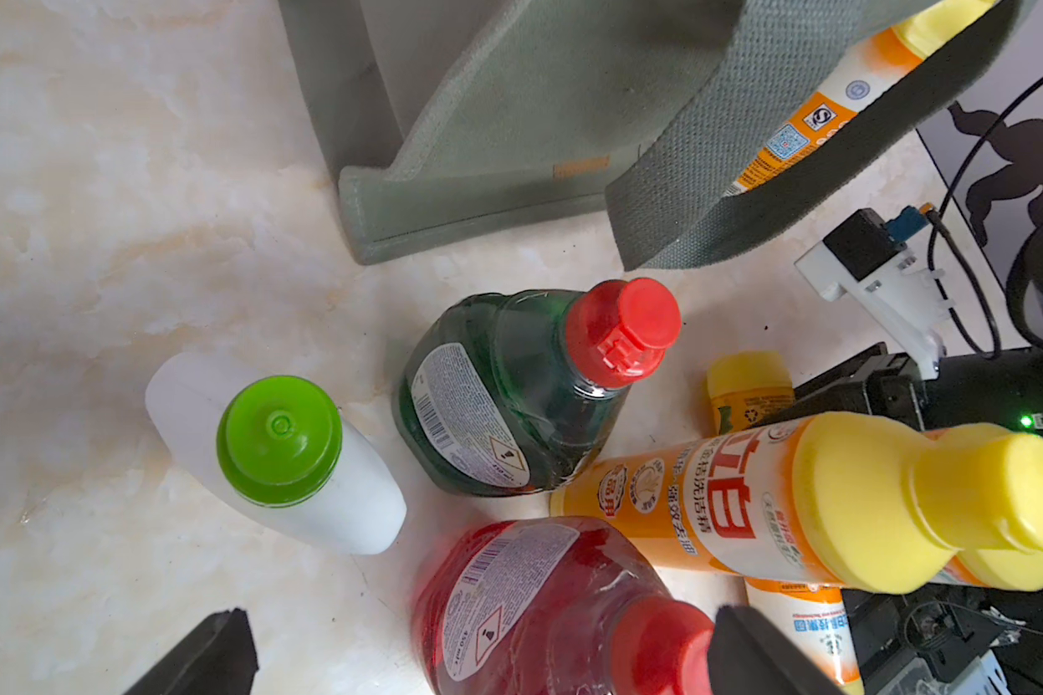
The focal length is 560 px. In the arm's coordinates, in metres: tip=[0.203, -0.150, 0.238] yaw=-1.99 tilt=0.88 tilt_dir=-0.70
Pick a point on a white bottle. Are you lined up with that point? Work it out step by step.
White bottle: pixel (262, 436)
Spot straight below the gripper: (341, 583)
Error right in the image ≈ -0.040 m
Error up in the image ≈ 0.036 m
Image right, in the arm's axes = (cos(yaw), sin(yaw)) = (cos(-1.99), sin(-1.99)) = (-0.407, -0.913)
Image up, in the arm's axes = (-sin(yaw), cos(yaw)) = (0.913, -0.407)
Move = error right * image right + error up * image up = -0.040 * (-0.407, -0.913) + 0.036 * (0.913, -0.407) = (0.049, 0.022) m
Target = tip + move = (0.203, -0.150) + (0.049, 0.022) = (0.252, -0.128) m
Length of the move = sqrt(0.049^2 + 0.022^2) = 0.054 m
Lined up (within 0.02 m)? 0.054 >= 0.02, so no
